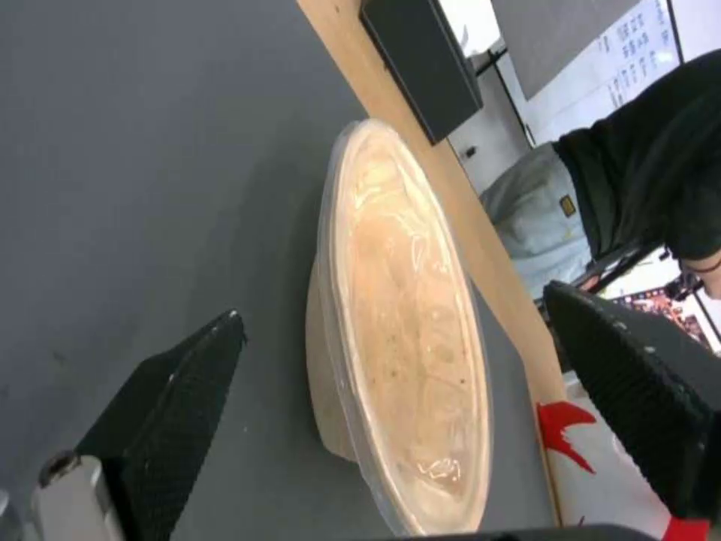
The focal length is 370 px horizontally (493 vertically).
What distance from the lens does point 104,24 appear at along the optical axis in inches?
6.80

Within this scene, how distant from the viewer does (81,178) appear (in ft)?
0.466

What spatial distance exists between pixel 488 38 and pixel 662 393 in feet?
1.920

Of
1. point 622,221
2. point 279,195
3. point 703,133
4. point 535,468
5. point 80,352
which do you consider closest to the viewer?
point 80,352

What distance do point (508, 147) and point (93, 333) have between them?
299.8cm

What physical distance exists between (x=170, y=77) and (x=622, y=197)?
1211mm

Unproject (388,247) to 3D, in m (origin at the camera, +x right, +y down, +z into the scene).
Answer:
(0.020, -0.016, 0.261)

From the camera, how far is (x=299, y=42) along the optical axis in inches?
13.05

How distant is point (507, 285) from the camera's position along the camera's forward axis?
2.403 feet

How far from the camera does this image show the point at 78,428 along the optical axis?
117mm

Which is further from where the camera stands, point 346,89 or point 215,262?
point 346,89

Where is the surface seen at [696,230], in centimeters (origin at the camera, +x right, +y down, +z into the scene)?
(88.5, -9.5, 95.6)

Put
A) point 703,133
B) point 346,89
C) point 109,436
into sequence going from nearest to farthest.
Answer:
1. point 109,436
2. point 346,89
3. point 703,133

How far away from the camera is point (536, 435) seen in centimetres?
56.0

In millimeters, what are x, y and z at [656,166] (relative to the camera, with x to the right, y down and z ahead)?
(808, -229, 989)

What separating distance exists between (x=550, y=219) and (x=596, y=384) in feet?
3.922

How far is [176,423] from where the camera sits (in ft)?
0.274

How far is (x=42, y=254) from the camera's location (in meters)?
0.124

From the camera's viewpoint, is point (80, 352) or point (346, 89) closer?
point (80, 352)

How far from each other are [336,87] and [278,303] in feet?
0.729

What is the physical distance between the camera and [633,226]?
42.40 inches

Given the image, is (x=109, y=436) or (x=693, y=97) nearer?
(x=109, y=436)

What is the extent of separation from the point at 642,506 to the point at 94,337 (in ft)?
1.857
